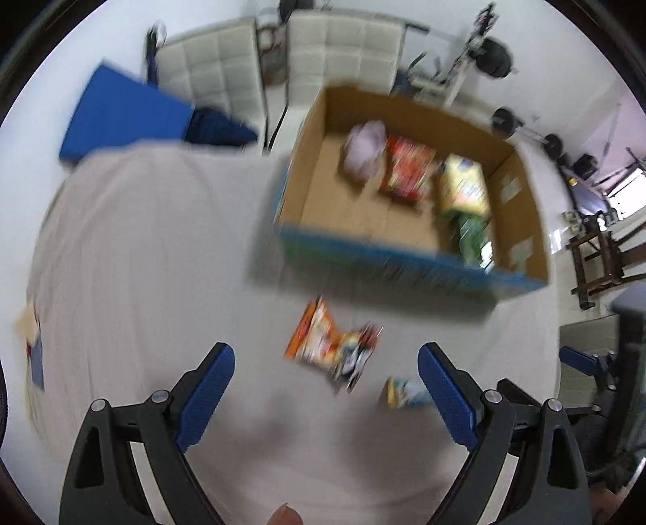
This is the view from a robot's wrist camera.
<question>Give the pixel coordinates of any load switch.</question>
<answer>The camera can't see the load switch from here.</answer>
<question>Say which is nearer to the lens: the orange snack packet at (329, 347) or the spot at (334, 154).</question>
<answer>The closer one is the orange snack packet at (329, 347).</answer>
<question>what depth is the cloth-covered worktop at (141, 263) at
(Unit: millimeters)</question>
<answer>That's 282 millimeters.</answer>
